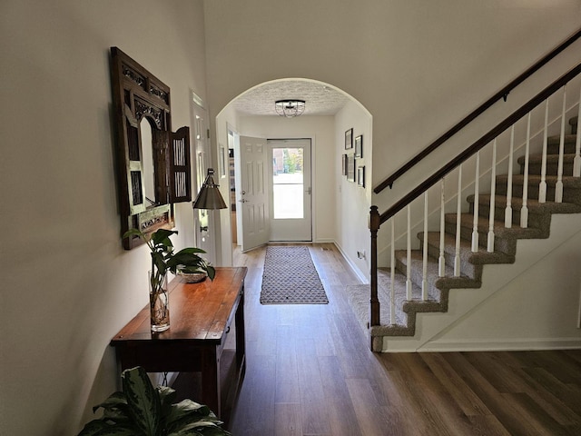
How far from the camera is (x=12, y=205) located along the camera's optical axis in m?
1.04

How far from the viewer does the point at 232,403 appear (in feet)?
7.68

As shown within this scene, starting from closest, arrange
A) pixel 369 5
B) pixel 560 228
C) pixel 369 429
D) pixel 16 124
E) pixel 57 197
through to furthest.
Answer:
1. pixel 16 124
2. pixel 57 197
3. pixel 369 429
4. pixel 560 228
5. pixel 369 5

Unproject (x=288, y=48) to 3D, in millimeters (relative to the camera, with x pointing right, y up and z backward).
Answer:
(-20, 1524, -3627)

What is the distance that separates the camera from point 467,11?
141 inches

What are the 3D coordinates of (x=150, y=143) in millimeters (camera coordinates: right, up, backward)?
(-770, 406, -2213)

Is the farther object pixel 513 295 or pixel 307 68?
pixel 307 68

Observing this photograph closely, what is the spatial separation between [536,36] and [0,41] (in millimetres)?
4068

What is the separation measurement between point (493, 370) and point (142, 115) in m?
2.70

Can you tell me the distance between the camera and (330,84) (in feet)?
12.0

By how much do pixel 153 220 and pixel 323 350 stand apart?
1.66 metres

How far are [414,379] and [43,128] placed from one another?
2.47m

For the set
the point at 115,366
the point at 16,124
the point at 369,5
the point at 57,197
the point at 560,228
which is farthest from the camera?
the point at 369,5

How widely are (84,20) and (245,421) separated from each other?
204cm

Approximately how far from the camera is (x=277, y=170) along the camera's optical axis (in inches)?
298

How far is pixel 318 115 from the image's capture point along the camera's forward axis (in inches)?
284

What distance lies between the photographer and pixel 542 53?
142 inches

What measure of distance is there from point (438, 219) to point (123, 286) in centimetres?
305

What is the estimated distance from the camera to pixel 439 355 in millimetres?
2947

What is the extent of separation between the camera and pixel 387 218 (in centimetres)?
294

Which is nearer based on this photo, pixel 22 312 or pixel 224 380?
pixel 22 312

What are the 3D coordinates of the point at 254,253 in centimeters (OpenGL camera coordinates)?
(-60, -60, -670)

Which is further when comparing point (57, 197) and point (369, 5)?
point (369, 5)
